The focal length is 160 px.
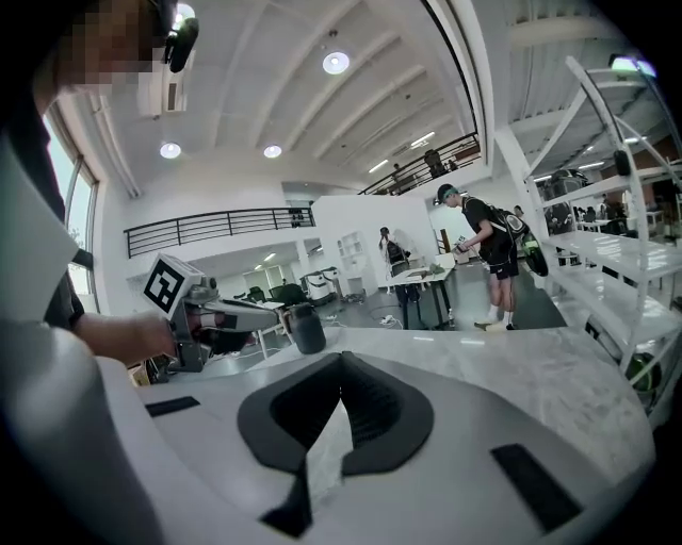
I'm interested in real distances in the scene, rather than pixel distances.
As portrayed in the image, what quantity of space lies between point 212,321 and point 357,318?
2.864m

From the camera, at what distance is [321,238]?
5.770 meters

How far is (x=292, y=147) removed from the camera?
527.5 centimetres

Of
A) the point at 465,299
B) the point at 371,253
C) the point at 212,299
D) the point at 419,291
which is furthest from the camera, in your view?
the point at 371,253

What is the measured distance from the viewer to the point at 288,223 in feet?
17.499

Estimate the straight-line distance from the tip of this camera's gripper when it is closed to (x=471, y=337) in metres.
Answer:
0.551

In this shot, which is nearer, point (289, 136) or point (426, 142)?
point (289, 136)

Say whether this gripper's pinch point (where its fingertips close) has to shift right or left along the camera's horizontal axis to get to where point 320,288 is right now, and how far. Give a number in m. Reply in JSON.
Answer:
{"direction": "left", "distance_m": 0.677}

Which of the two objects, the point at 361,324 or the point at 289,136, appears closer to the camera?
the point at 361,324

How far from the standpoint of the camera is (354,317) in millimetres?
3007

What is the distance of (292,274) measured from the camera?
10.307 metres

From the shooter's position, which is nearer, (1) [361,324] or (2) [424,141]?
(1) [361,324]

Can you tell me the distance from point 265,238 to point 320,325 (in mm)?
4761

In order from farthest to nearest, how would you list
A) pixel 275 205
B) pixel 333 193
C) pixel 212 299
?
pixel 333 193 → pixel 275 205 → pixel 212 299

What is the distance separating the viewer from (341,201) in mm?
4689

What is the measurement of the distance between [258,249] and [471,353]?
18.500ft

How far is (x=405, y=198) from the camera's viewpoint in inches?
137.04

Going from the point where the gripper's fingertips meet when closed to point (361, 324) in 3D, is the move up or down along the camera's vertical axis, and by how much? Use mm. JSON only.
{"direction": "down", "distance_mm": 776}

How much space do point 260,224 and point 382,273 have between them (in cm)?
411.0

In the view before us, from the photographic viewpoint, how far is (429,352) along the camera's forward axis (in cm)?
44.5

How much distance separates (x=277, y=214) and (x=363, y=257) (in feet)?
10.638

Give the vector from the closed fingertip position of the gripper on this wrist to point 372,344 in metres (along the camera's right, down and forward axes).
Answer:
(0.127, 0.230, 0.510)

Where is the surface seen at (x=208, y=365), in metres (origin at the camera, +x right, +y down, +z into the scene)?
(-2.497, 1.695, 2.226)

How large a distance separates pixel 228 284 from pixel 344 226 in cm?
734.7

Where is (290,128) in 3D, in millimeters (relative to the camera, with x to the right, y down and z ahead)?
(-1836, -5133, 4328)

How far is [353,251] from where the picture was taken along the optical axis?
15.762ft

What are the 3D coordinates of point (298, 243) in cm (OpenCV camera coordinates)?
(-154.0, -110.0, 546.8)
